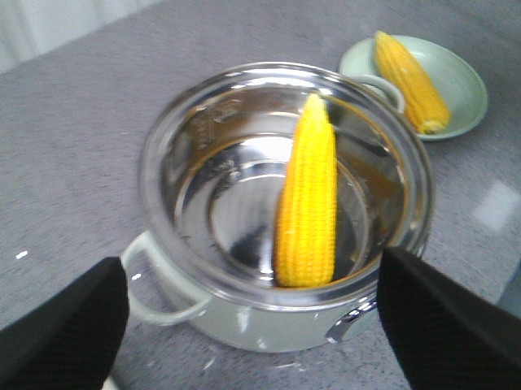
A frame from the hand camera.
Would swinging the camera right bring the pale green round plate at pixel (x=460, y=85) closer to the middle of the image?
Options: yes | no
yes
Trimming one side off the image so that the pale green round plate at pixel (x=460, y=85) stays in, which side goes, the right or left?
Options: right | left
left
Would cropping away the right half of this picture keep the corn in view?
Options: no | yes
no
